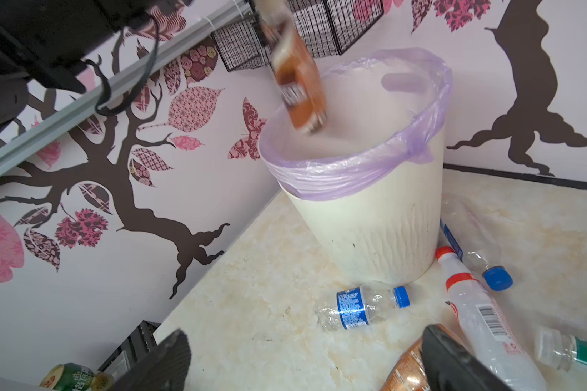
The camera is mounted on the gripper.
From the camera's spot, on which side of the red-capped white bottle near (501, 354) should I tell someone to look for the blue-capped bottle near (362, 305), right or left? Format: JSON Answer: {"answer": "left"}
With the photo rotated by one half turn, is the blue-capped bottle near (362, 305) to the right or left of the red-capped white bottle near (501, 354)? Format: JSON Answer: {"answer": "right"}
